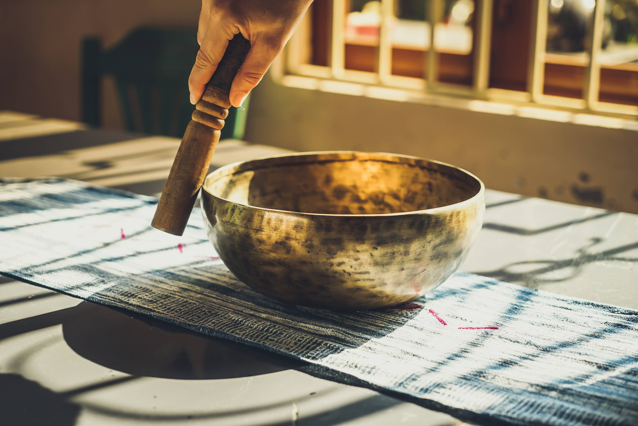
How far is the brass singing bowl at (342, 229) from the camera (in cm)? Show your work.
Endpoints: (203, 218), (482, 218)
True span ≈ 23.7 cm
Span in the image = 482 − 203 = 279 px
Focal length ≈ 600 px
Distance = focal length × true span ÷ span in the image = 600 × 23.7 ÷ 279 = 51.0 cm
